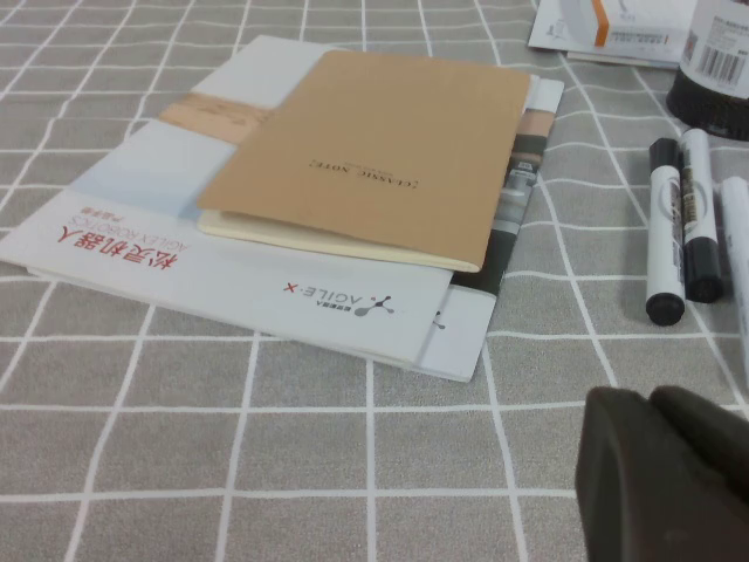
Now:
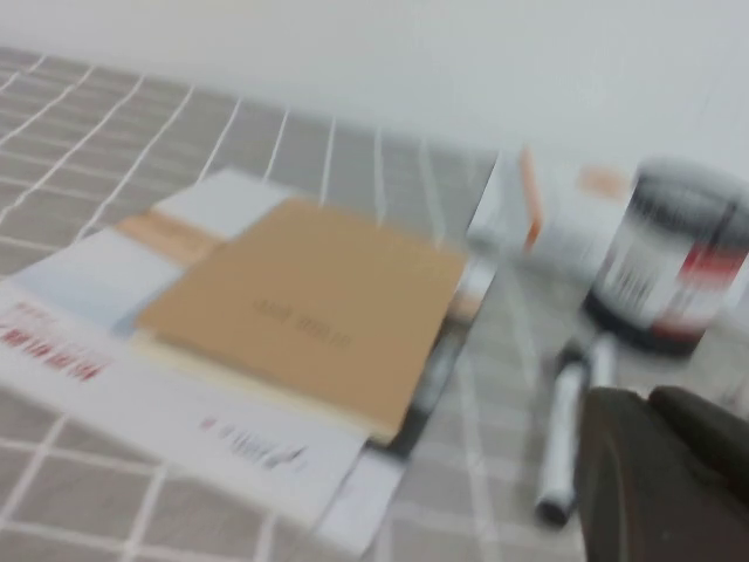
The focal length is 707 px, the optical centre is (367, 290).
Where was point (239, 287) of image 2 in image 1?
[294, 149]
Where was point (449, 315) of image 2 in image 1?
[521, 136]
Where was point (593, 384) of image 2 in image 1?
[691, 177]
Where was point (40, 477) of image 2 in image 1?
[143, 363]
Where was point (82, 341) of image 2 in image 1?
[153, 232]
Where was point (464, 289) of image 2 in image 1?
[533, 106]
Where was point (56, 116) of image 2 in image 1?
[80, 22]
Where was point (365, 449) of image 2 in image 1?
[454, 283]
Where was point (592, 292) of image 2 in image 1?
[678, 75]
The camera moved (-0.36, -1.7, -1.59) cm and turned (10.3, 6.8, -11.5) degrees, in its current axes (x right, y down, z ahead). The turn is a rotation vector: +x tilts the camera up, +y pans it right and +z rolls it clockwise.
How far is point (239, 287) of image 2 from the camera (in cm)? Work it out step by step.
Match in image 1: (294, 149)
Lens distortion: small
Without the rotation = (294, 149) rotated by (-10.3, -6.8, 11.5) degrees = (228, 256)
Shift in y = 256 - 287 = -31 px
Pixels from centre = 256 - 290 = -34 px
Depth = (focal length * move down - pixels from centre * move ahead) / shift = (707 * (-1.7) - (-34) * (-1.59)) / (-31) = (-1201.9 - 54.06) / (-31) = -1255.96 / (-31) = 40.5 cm
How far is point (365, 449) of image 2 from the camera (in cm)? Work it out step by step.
Match in image 1: (454, 283)
Lens distortion: small
Without the rotation = (454, 283) rotated by (-10.3, -6.8, 11.5) degrees = (358, 419)
Shift in y = 419 - 449 = -30 px
Pixels from centre = 419 - 290 = 129 px
Depth = (focal length * move down - pixels from centre * move ahead) / shift = (707 * (-1.7) - 129 * (-1.59)) / (-30) = (-1201.9 - (-205.11)) / (-30) = -996.79 / (-30) = 33.2 cm
